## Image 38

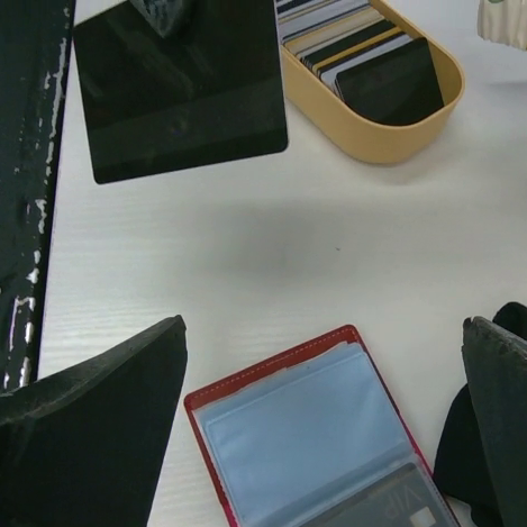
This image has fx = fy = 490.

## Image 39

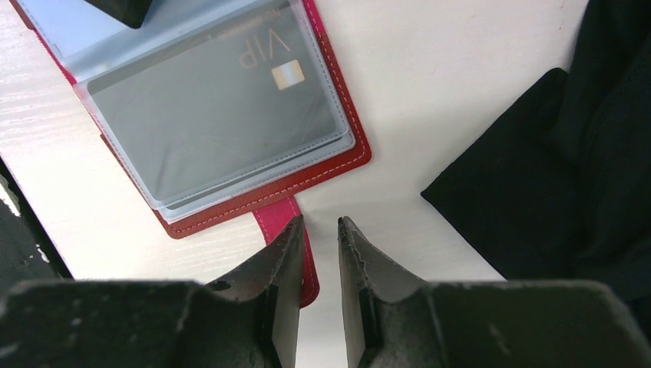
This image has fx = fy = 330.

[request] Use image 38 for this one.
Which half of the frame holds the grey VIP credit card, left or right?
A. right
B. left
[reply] A. right
